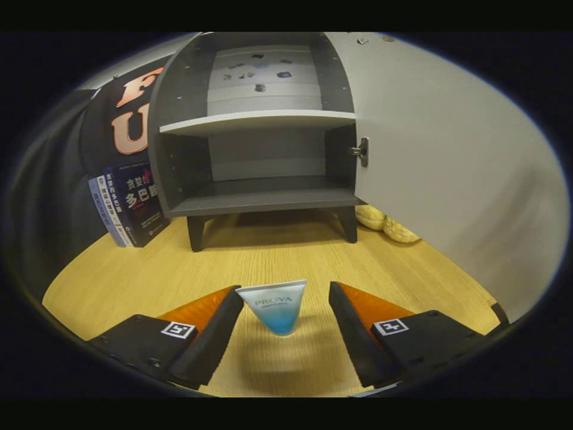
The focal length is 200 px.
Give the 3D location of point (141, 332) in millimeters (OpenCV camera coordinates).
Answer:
(-66, 60, 53)

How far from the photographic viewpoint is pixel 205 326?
0.080 metres

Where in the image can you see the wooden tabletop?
(269,257)

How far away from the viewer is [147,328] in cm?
5.8

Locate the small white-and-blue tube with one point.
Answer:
[276,306]

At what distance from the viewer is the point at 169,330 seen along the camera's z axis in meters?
0.063

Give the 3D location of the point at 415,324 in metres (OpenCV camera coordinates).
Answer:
(0.060, 0.057, 0.061)

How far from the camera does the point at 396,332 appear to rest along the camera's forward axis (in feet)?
0.193

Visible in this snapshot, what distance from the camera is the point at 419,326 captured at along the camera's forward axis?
0.059m

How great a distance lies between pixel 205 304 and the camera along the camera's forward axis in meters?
0.107

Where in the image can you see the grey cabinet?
(257, 155)

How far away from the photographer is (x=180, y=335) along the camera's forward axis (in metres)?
0.061

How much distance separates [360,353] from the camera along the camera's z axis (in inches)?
2.48
